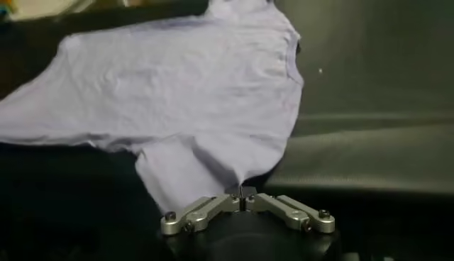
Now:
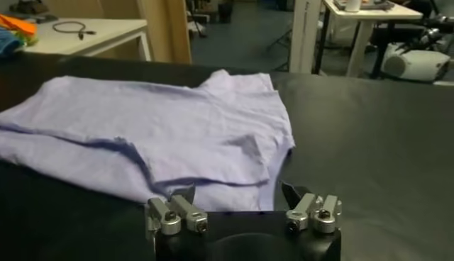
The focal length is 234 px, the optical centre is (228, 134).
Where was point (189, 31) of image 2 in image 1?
out of view
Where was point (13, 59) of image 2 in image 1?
[6, 31]
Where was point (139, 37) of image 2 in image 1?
out of view
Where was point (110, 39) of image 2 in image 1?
out of view
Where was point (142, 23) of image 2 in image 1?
out of view
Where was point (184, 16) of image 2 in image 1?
out of view
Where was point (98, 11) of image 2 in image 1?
out of view
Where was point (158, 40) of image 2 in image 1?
out of view
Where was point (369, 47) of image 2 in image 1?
out of view
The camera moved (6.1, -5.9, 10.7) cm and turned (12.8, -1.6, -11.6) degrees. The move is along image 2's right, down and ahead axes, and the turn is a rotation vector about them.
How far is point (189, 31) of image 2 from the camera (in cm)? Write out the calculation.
Match in image 1: out of view, so can't triangulate
Estimated depth ≈ 393.0 cm
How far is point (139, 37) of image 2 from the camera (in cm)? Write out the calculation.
Match in image 1: out of view, so can't triangulate
Estimated depth ≈ 123.5 cm
